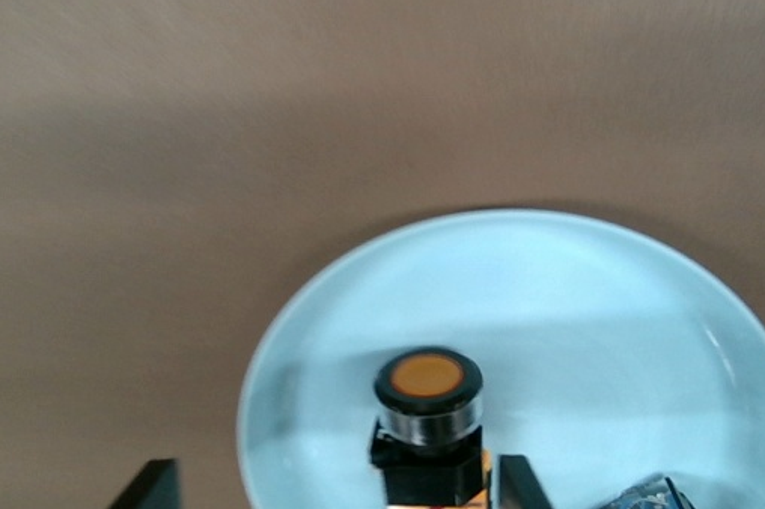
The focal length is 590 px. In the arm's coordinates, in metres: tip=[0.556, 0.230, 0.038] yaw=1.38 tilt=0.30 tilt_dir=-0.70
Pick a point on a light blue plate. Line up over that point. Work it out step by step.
Light blue plate: pixel (568, 324)
Where the gripper would land: (368, 382)
Offset right in the picture ≈ 0.066 m
Offset up in the picture ≈ 0.026 m
Picture right, in the arm's axes = (cos(yaw), sin(yaw)) = (cos(1.38), sin(1.38)) = (0.190, 0.982)
Picture up, in the arm's axes = (-sin(yaw), cos(yaw)) = (-0.982, 0.190)
Move = offset right × picture right + offset up × picture up = 0.066 × (0.190, 0.982) + 0.026 × (-0.982, 0.190) = (-0.013, 0.070) m
New position = tip + move = (0.556, 0.230) + (-0.013, 0.070) = (0.543, 0.300) m
Length of the move = √((-0.013)² + 0.070²) = 0.071 m
Lined up before the move (within 0.02 m)? 0.071 ≥ 0.02, so no
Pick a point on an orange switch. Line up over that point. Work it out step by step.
Orange switch: pixel (429, 466)
Where the gripper would land: (368, 382)
Offset right in the picture ≈ 0.023 m
Offset up in the picture ≈ -0.010 m
Picture right, in the arm's axes = (cos(yaw), sin(yaw)) = (cos(1.38), sin(1.38)) = (0.190, 0.982)
Picture up, in the arm's axes = (-sin(yaw), cos(yaw)) = (-0.982, 0.190)
Move = offset right × picture right + offset up × picture up = 0.023 × (0.190, 0.982) + (-0.010) × (-0.982, 0.190) = (0.014, 0.021) m
New position = tip + move = (0.556, 0.230) + (0.014, 0.021) = (0.570, 0.251) m
Length of the move = √(0.014² + 0.021²) = 0.025 m
Lined up before the move (within 0.02 m)? 0.025 ≥ 0.02, so no
